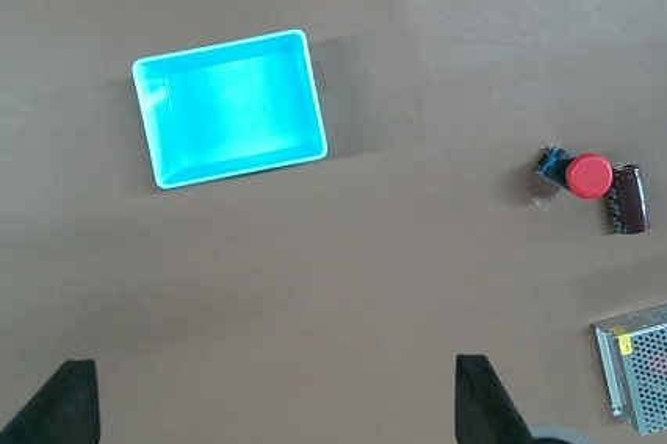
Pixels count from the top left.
Does a 7 centimeters opening suffice to grasp the red button @ <589, 171> across its width?
Yes
what is distance of the red button @ <589, 171> to the camera
Reply in plain English.
Estimated at 50.0 centimeters.
